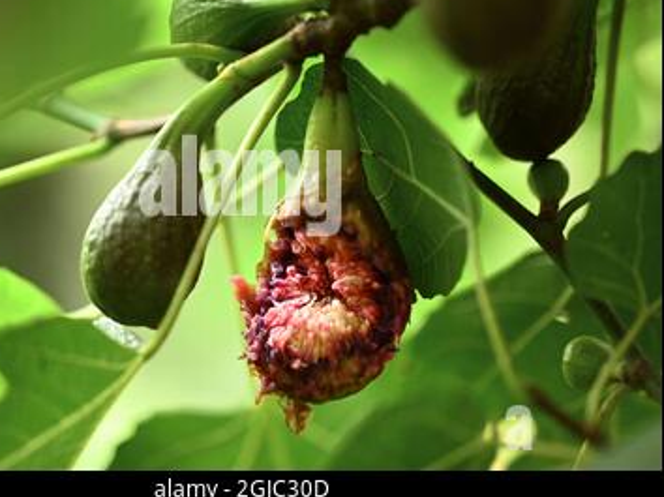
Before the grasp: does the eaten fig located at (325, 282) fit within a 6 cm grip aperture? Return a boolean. True
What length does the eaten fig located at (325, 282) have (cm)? 7.9 cm end to end.
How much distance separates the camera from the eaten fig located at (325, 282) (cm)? It's about 55.0 cm away.
